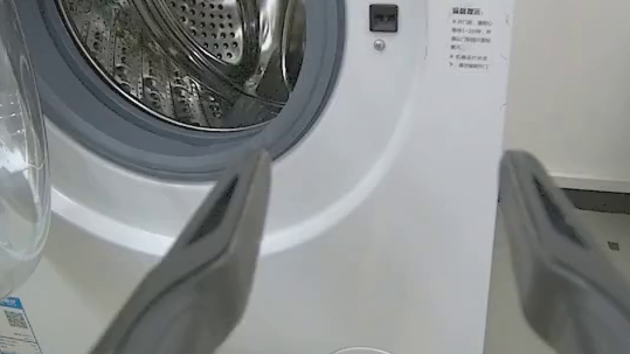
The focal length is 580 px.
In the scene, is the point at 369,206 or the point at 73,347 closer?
the point at 369,206

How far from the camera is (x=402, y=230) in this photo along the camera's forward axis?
50.9 centimetres

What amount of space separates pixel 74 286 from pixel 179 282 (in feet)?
2.098

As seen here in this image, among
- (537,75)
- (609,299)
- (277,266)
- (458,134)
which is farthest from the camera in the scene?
(537,75)

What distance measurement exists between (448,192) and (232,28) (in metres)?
0.532

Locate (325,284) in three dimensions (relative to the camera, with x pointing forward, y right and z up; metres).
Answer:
(0.566, 0.012, -0.102)

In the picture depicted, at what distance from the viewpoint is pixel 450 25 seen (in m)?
0.404

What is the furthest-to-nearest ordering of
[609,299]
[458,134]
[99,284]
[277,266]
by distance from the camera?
[99,284] → [277,266] → [458,134] → [609,299]

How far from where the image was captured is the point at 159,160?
57.1 cm

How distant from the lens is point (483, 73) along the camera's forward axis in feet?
1.362

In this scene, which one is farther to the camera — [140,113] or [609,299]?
[140,113]

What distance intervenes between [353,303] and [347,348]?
6.4 centimetres

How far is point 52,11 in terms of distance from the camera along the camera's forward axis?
0.596m

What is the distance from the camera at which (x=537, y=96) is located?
0.927 m

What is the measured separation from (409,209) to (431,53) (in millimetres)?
143

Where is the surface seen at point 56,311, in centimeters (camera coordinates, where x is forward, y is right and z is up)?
(70.3, -29.3, -15.2)

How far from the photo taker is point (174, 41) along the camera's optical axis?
3.059 feet

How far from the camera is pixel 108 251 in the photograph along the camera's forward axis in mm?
624

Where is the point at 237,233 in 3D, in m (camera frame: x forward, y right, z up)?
(0.094, -0.012, -0.009)

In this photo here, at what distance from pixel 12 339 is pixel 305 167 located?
480 millimetres

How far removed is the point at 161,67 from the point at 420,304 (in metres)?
0.553

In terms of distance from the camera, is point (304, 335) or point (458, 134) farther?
point (304, 335)

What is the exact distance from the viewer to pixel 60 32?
1.982ft
